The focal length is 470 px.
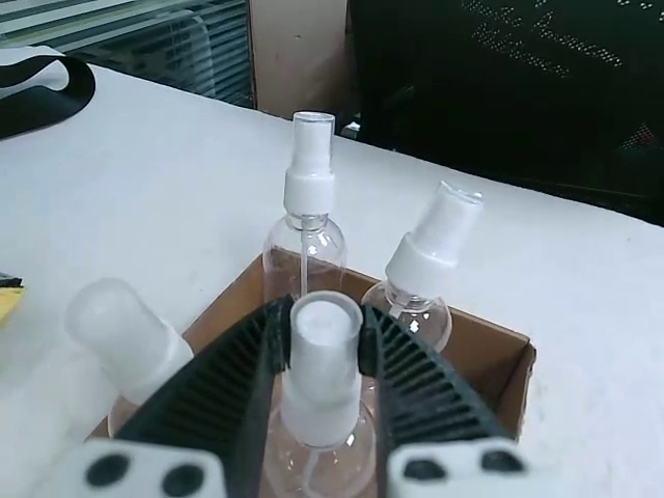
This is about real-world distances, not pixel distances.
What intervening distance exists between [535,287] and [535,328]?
0.039 m

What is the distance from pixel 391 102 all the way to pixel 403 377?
539 millimetres

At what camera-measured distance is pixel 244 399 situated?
0.096m

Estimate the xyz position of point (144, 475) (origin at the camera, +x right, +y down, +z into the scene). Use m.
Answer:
(-0.028, 0.035, 0.072)

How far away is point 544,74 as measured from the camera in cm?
45.6

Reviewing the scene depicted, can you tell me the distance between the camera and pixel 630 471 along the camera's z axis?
0.243m

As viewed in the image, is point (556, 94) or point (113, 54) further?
point (113, 54)

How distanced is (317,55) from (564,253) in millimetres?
967

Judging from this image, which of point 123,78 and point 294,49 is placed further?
point 294,49

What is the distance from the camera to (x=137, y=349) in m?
0.129

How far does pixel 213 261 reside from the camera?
35.2cm

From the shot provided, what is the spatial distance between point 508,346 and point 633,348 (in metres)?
0.118

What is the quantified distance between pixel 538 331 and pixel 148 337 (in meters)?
0.262

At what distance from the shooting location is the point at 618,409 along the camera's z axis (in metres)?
0.269

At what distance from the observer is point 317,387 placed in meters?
0.135

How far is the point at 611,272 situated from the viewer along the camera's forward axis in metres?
0.355

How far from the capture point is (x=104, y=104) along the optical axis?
0.545 metres

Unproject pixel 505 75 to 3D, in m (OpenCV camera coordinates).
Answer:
(0.181, -0.171, 0.479)

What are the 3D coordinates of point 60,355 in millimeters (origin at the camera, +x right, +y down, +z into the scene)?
(-162, 68, 288)

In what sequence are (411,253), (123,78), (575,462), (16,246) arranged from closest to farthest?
(411,253), (575,462), (16,246), (123,78)

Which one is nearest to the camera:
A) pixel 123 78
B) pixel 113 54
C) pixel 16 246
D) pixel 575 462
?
pixel 575 462

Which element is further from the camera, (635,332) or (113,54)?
(113,54)

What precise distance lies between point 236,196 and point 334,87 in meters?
0.971
